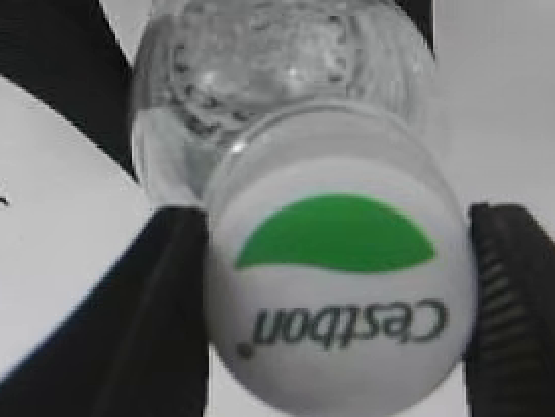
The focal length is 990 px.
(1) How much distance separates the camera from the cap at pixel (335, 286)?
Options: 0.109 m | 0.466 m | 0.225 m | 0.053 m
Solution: 0.109 m
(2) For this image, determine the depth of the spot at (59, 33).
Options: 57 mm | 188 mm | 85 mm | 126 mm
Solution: 188 mm
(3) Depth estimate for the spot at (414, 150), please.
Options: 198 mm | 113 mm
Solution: 113 mm
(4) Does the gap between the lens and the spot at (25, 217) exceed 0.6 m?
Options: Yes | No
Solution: No
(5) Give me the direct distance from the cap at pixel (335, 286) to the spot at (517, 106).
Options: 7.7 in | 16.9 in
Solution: 7.7 in
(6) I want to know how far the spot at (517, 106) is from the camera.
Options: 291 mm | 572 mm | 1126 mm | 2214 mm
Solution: 291 mm
